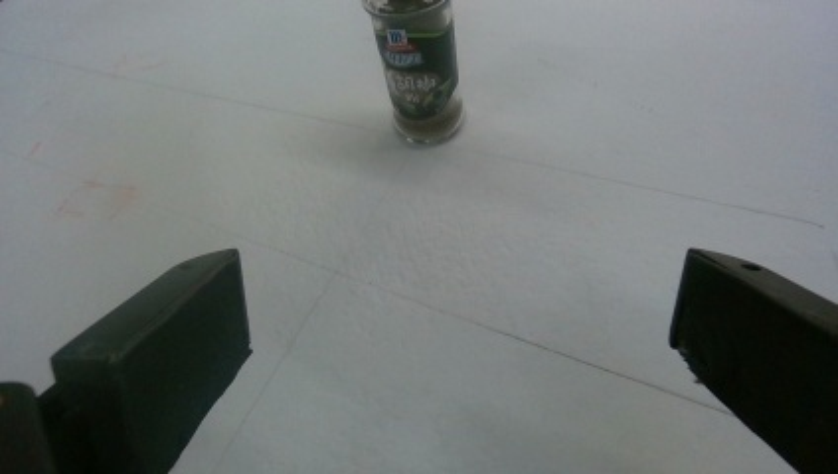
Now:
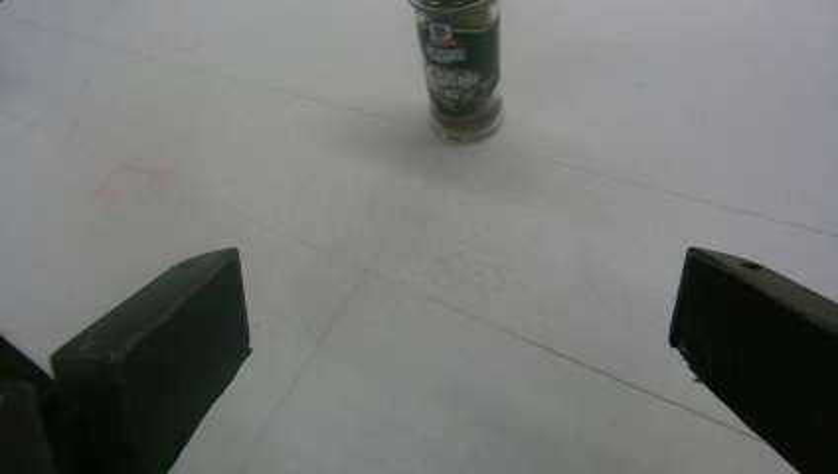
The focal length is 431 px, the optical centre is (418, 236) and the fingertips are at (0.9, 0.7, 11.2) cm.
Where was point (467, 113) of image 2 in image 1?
[428, 116]
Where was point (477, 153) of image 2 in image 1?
[441, 154]
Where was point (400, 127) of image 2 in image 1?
[364, 133]
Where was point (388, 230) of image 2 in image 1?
[356, 231]
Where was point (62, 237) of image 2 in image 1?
[24, 256]
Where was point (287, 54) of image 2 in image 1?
[252, 67]
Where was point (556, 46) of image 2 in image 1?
[513, 51]
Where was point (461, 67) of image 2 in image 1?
[419, 71]
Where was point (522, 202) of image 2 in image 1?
[485, 198]
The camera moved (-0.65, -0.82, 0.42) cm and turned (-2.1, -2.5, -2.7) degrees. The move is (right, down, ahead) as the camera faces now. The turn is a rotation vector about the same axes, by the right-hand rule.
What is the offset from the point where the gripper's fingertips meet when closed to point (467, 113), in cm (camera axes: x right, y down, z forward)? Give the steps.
Match in image 1: (428, 116)
Lens distortion: small
With the camera's turn undone = (428, 116) rotated by (2.1, 2.5, 2.7) degrees = (453, 100)
Shift in x = 453 - 467 = -14 px
Pixels from centre = 453 - 418 = 35 px
Depth = (focal length * move right - pixels from centre * move ahead) / shift = (431 * (-0.65) - 35 * 0.42) / (-14) = (-280.15 - 14.7) / (-14) = -294.85 / (-14) = 21.1 cm
Right of the camera = (x - centre x) * depth / focal length = (467 - 418) * 21.1 / 431 = 2.4 cm
Down from the camera = (y - centre y) * depth / focal length = (113 - 236) * 21.1 / 431 = -6.0 cm
Offset = (right, down, depth) - fingertips = (2.4, -6.0, 21.1) - (0.9, 0.7, 11.2) = (1.5, -6.7, 9.9) cm
Would closing now pinch that exact spot? no
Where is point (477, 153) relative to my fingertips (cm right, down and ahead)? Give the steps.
Match in image 1: (441, 154)
Lens distortion: small
With the camera's turn undone = (441, 154) rotated by (2.1, 2.5, 2.7) degrees = (464, 139)
Shift in y = 139 - 153 = -14 px
Pixels from centre = 139 - 236 = -97 px
Depth = (focal length * move down - pixels from centre * move ahead) / shift = (431 * (-0.82) - (-97) * 0.42) / (-14) = (-353.42 - (-40.74)) / (-14) = -312.68 / (-14) = 22.3 cm
Right of the camera = (x - centre x) * depth / focal length = (477 - 418) * 22.3 / 431 = 3.1 cm
Down from the camera = (y - centre y) * depth / focal length = (153 - 236) * 22.3 / 431 = -4.3 cm
Offset = (right, down, depth) - fingertips = (3.1, -4.3, 22.3) - (0.9, 0.7, 11.2) = (2.2, -5.0, 11.1) cm
Would closing now pinch that exact spot? no
